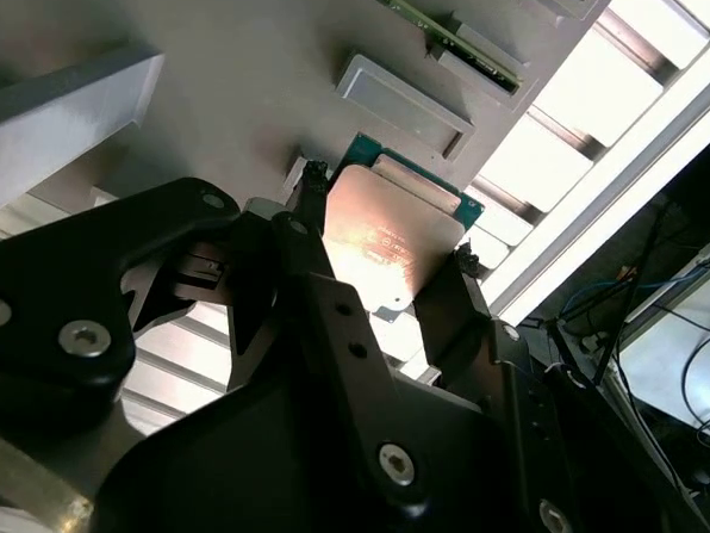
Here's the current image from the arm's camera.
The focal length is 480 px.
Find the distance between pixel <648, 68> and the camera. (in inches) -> roughly 7.9 inches
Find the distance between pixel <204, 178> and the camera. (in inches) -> roughly 8.6 inches
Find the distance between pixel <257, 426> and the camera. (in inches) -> roughly 2.6 inches
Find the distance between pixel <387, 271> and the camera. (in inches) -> roughly 5.9 inches
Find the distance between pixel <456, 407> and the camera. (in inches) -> roughly 3.5 inches
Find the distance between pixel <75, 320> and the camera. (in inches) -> roughly 2.6 inches
